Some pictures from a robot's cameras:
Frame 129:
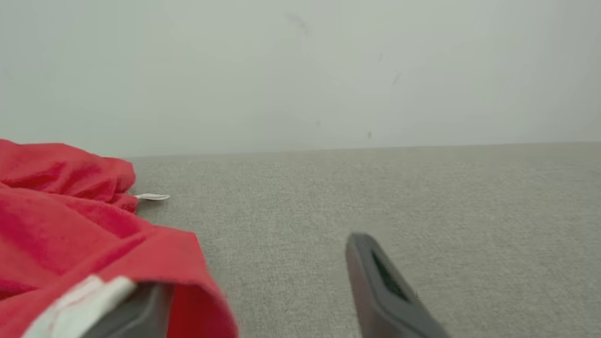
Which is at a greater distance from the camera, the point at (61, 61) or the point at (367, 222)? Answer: the point at (61, 61)
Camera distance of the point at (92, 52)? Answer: 558 millimeters
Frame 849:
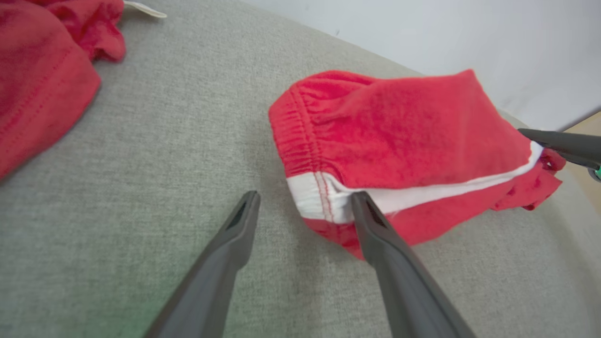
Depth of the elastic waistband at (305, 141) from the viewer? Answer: 90 millimeters
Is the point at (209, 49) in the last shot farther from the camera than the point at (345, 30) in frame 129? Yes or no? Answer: no
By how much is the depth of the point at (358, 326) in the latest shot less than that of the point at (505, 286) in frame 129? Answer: 146 millimeters
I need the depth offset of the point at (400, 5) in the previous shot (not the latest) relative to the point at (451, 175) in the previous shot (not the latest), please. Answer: 262 millimeters
